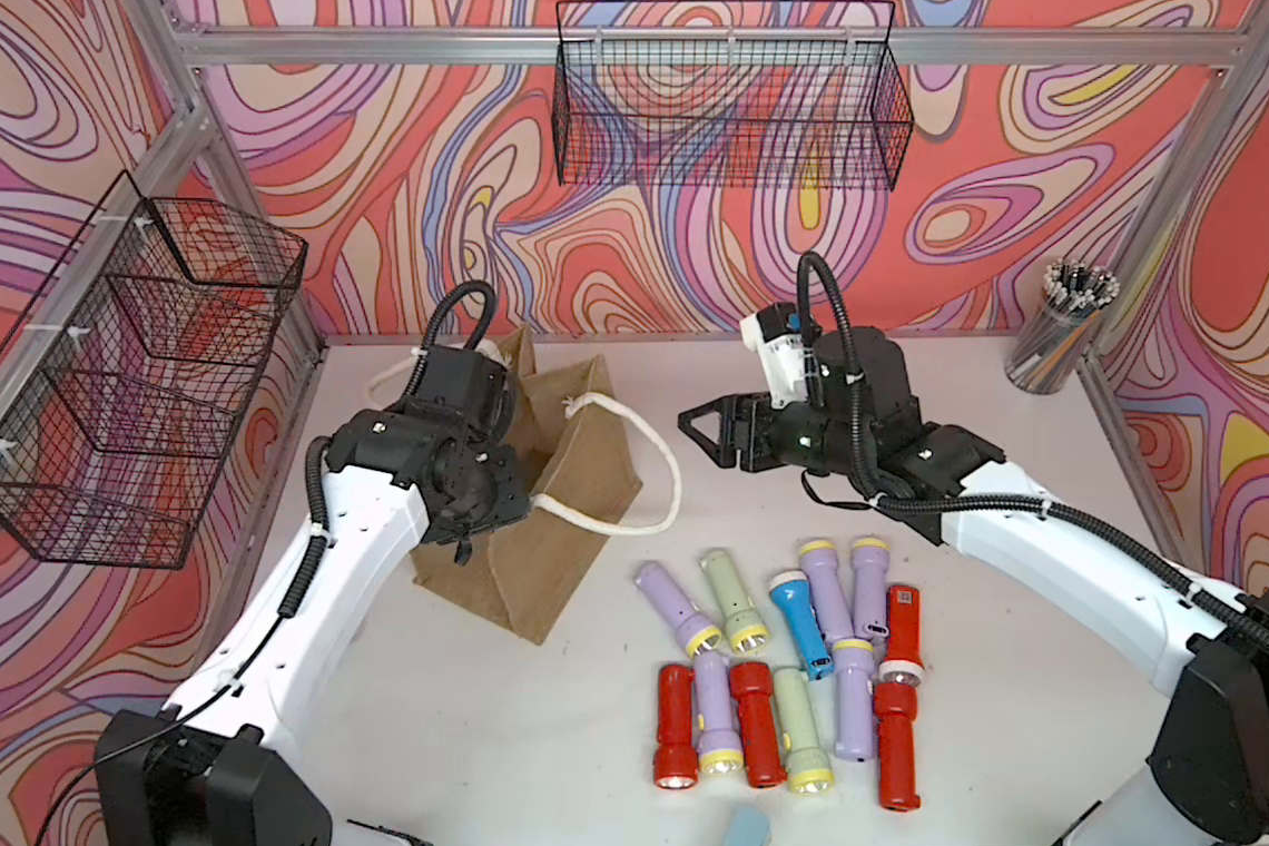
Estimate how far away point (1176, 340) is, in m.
1.070
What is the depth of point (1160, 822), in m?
0.541
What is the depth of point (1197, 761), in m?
0.464
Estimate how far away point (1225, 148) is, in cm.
97.5
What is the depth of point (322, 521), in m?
0.496
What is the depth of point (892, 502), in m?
0.596
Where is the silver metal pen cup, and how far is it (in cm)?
(1041, 360), 112.1 cm
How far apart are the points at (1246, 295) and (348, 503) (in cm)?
95.0
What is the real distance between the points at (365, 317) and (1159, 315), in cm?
113.2
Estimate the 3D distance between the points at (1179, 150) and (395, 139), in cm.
97.6
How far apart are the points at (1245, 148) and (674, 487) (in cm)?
77.3
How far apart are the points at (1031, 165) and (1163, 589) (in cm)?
72.2
